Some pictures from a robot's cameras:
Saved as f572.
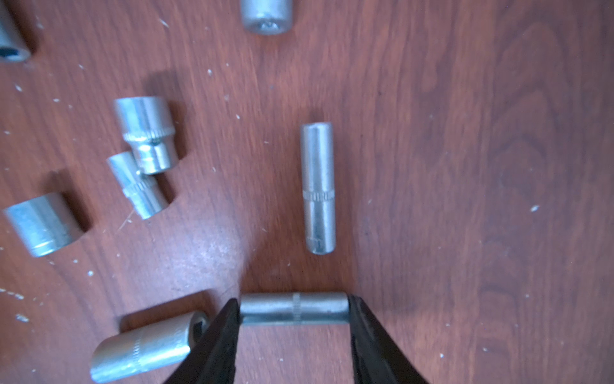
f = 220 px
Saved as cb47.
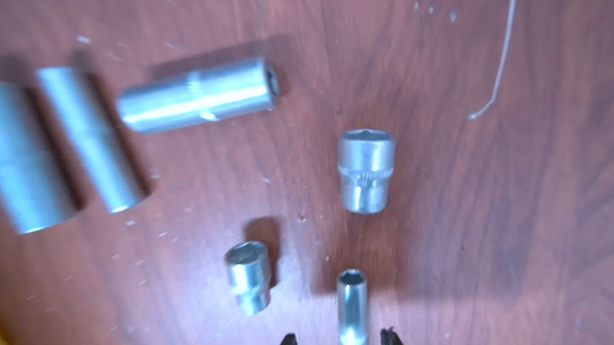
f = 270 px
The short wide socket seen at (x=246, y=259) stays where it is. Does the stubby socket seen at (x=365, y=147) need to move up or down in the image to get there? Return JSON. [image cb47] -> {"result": "down"}
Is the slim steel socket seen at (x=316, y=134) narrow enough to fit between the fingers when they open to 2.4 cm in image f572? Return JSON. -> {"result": true}
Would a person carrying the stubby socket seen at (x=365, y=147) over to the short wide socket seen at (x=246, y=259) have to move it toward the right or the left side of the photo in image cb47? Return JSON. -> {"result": "left"}
